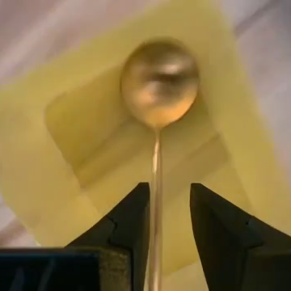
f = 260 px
pixel column 1, row 131 z distance from camera	18.3 centimetres
the gold spoon at pixel column 160, row 81 depth from viewpoint	15.5 centimetres
camera proximity pixel column 228, row 92 vs pixel column 199, row 220	Pixel column 199, row 220
pixel column 272, row 18 distance from viewpoint	16.9 centimetres
front-most of pixel column 9, row 231, pixel column 219, row 213	Pixel column 219, row 213
